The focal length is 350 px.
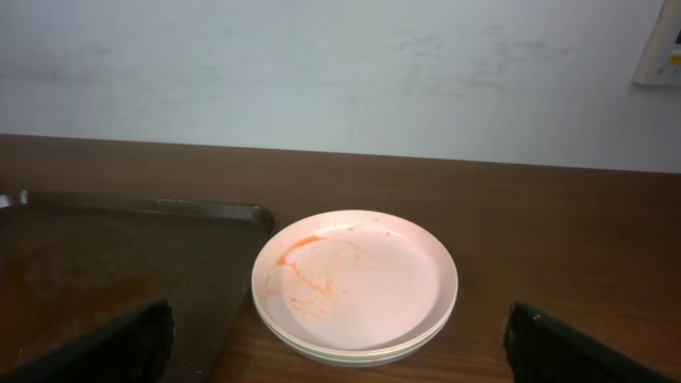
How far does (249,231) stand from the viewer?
0.406 m

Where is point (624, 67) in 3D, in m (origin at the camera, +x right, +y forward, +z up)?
(0.407, 0.485, 0.174)

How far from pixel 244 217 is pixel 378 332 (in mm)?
226

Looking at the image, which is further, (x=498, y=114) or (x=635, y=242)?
(x=498, y=114)

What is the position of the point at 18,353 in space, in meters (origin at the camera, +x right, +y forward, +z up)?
(-0.252, 0.272, -0.130)

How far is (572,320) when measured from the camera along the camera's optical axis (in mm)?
297

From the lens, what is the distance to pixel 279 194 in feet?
1.570

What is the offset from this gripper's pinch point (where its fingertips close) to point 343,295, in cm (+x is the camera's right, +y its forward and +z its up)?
(0.5, 21.8, -6.0)

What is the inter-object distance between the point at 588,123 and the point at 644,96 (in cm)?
7.3

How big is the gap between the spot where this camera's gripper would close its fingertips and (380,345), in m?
0.198

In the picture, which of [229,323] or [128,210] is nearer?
[229,323]

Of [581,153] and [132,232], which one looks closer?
[132,232]

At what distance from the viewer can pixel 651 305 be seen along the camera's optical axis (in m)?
0.310

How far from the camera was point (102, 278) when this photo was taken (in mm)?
341

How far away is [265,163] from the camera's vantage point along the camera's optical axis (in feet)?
1.844

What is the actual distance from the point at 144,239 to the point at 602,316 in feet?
1.534

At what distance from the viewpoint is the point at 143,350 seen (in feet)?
0.266

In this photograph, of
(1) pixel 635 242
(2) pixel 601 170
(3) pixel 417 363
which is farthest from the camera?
(2) pixel 601 170

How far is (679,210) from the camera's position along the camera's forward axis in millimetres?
444

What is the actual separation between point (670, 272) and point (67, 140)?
3.046 feet

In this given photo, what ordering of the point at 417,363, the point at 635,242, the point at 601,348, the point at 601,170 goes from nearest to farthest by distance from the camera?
the point at 601,348 < the point at 417,363 < the point at 635,242 < the point at 601,170

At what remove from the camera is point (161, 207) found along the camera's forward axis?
1.463 feet

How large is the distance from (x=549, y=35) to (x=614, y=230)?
0.279 metres

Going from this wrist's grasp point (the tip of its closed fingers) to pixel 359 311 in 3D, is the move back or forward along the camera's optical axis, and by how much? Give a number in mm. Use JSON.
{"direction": "forward", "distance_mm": 203}

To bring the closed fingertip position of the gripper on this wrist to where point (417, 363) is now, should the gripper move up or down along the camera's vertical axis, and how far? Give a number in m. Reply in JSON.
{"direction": "down", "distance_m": 0.098}

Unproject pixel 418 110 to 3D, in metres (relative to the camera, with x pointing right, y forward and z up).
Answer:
(0.135, 0.573, 0.133)
